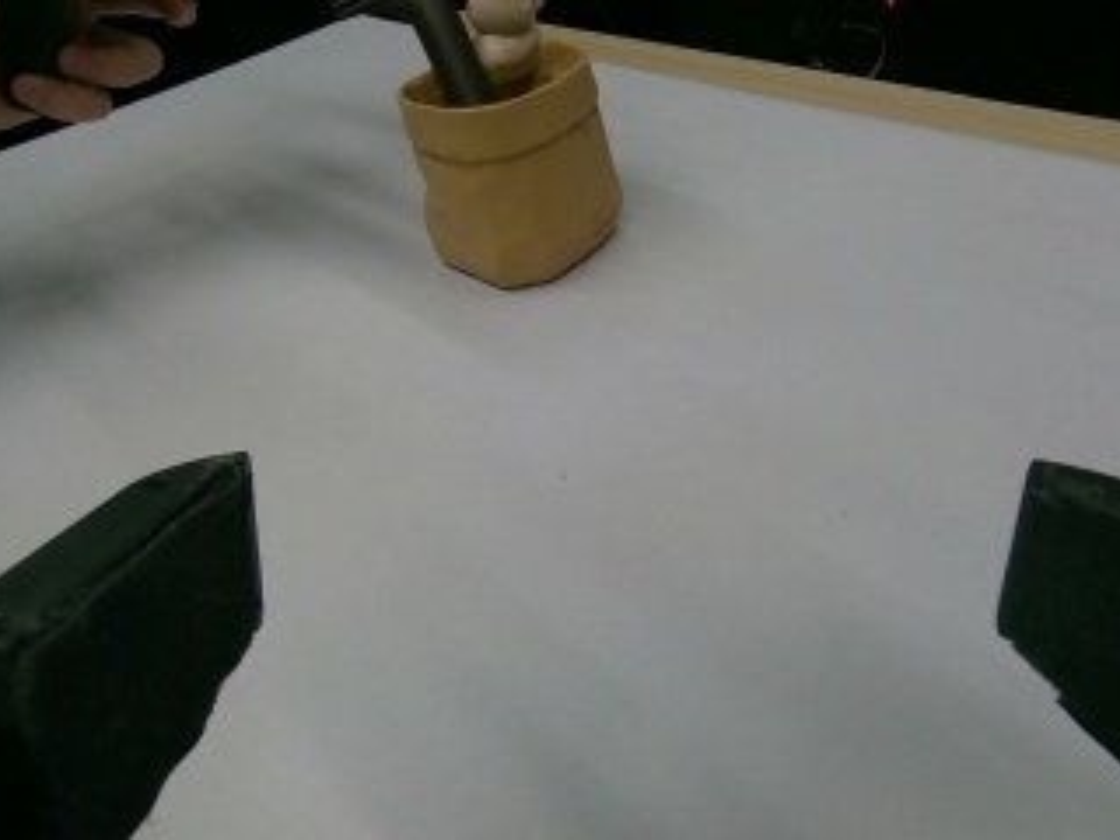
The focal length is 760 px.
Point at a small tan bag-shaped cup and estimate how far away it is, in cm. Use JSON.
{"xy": [512, 159], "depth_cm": 28.1}
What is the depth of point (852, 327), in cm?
27.0
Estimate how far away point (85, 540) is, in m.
0.07
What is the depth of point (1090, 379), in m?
0.24
